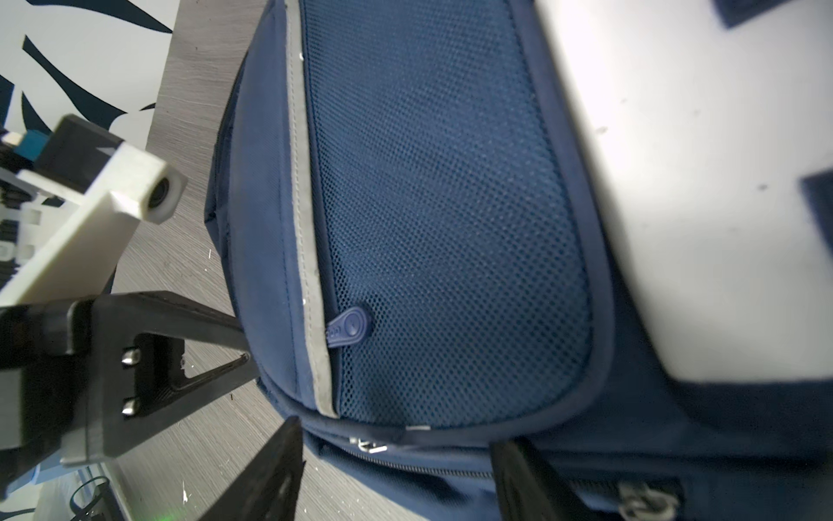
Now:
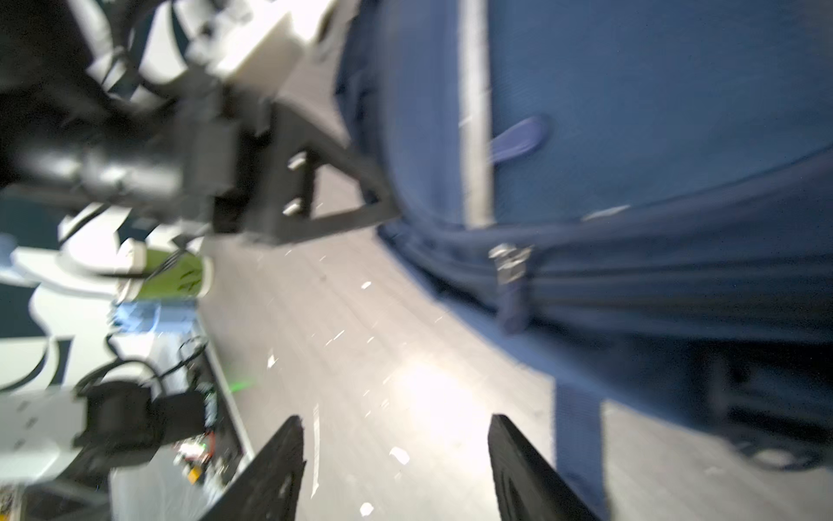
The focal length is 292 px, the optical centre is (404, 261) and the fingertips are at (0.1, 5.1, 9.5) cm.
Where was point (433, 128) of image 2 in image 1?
[280, 299]
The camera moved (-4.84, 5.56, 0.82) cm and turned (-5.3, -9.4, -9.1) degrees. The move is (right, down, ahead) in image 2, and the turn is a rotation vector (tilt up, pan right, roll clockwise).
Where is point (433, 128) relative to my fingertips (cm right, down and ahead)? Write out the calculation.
Match in image 1: (280, 299)
Lens distortion: small, but non-square pixels can throw off triangulation
Estimated depth ≈ 14.4 cm
Right of the camera ≈ 1.4 cm
Down from the camera ≈ -6.1 cm
Offset = (right, down, depth) − fingertips = (1.4, -6.1, 14.4) − (0.1, 5.1, 9.5) = (1.3, -11.2, 4.9) cm
If I closed now, would that point be between the fingertips? no
